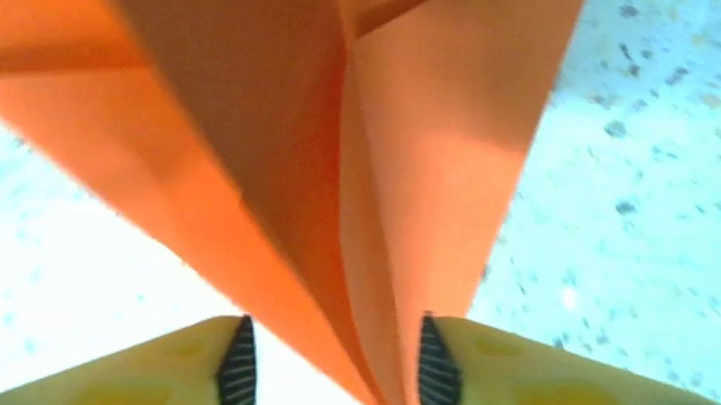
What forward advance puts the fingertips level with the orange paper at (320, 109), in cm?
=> Around 3.1 cm to go.
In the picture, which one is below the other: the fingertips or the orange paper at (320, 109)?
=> In the picture, the fingertips are below the orange paper at (320, 109).
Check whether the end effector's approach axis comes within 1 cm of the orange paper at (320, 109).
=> nope
